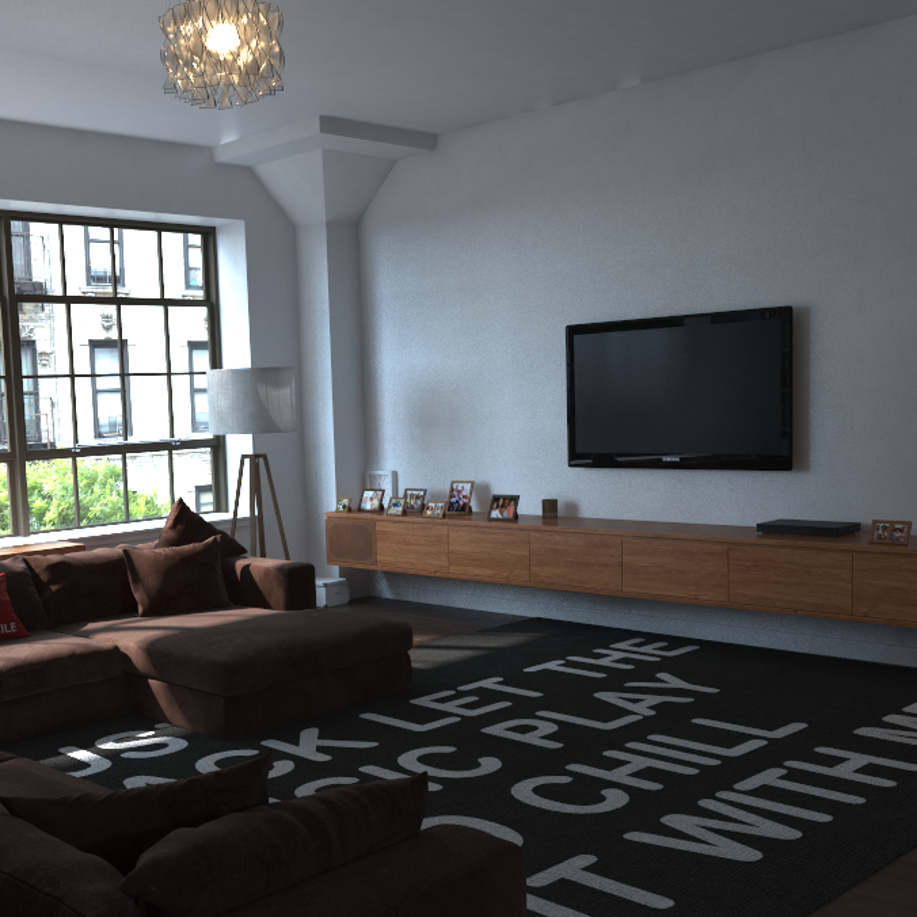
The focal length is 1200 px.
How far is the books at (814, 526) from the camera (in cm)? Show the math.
Edges: (756, 525), (859, 530)
True size ≈ 50.5 cm
Size in the image = √((859 - 756)² + (530 - 525)²) = 103 px
Distance from the camera = focal length × true size / size in the image = 1200 × 50.5 / 103 = 588.3 cm
